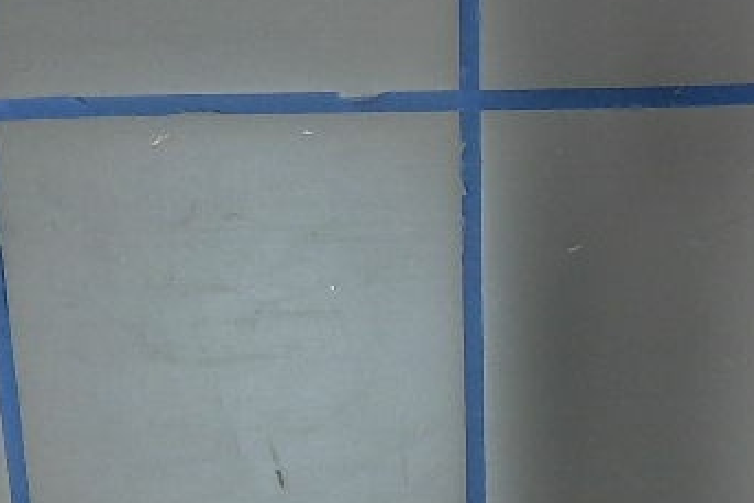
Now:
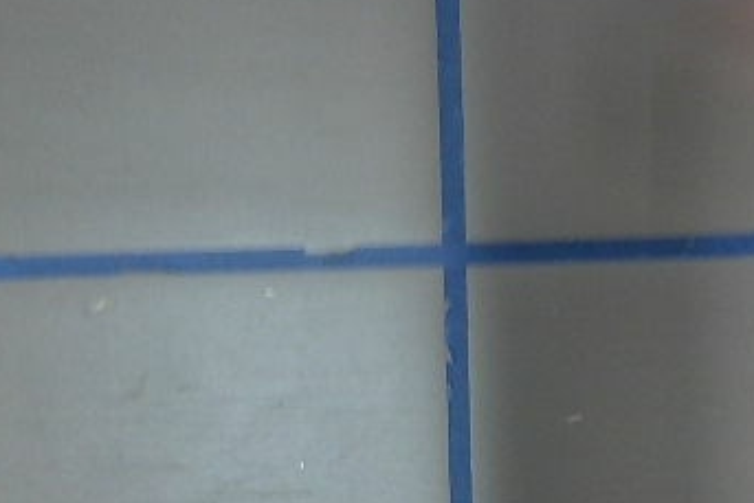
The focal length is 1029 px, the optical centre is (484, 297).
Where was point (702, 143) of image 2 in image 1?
[689, 1]
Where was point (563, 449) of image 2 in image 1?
[564, 277]
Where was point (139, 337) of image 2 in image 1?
[191, 170]
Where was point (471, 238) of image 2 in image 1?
[484, 85]
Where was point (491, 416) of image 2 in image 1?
[500, 246]
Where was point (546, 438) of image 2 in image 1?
[549, 267]
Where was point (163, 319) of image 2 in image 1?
[213, 154]
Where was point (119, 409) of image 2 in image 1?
[172, 236]
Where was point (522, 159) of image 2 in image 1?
[531, 13]
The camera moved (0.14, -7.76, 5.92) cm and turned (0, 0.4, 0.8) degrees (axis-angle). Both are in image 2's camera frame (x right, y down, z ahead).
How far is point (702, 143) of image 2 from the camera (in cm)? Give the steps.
In image 1: (689, 1)
Lens distortion: small
With the camera's turn undone = (689, 1) rotated by (0, -0.4, -0.8) degrees = (677, -1)
Disparity in y = -1 - 143 = -144 px
Pixels from centre = -1 - 297 = -298 px
Depth = (focal length · move down - pixels from centre · move ahead) / disparity = (1029 · (-7.76) - (-298) · 5.92) / (-144) = (-7985.04 - (-1764.16)) / (-144) = -6220.88 / (-144) = 43.2 cm
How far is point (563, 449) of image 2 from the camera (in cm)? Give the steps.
In image 1: (564, 277)
Lens distortion: small
With the camera's turn undone = (564, 277) rotated by (0, -0.4, -0.8) degrees = (556, 276)
Disparity in y = 276 - 449 = -173 px
Pixels from centre = 276 - 297 = -21 px
Depth = (focal length · move down - pixels from centre · move ahead) / disparity = (1029 · (-7.76) - (-21) · 5.92) / (-173) = (-7985.04 - (-124.32)) / (-173) = -7860.72 / (-173) = 45.4 cm
